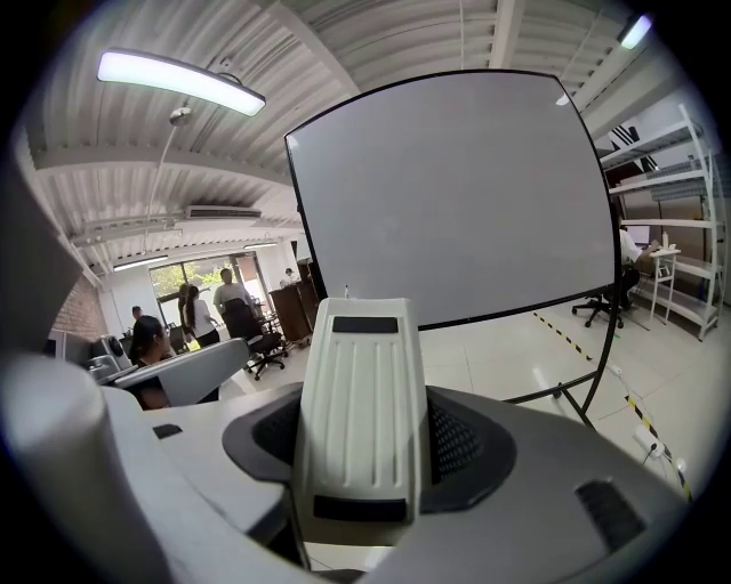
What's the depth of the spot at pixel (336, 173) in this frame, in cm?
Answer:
51.5
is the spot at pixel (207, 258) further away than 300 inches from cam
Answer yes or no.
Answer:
no
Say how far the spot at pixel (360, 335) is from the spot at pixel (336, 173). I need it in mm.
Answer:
610
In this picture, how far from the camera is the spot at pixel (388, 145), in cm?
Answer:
44.4
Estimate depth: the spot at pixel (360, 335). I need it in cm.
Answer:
9.3
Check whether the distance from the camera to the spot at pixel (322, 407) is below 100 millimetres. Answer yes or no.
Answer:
yes
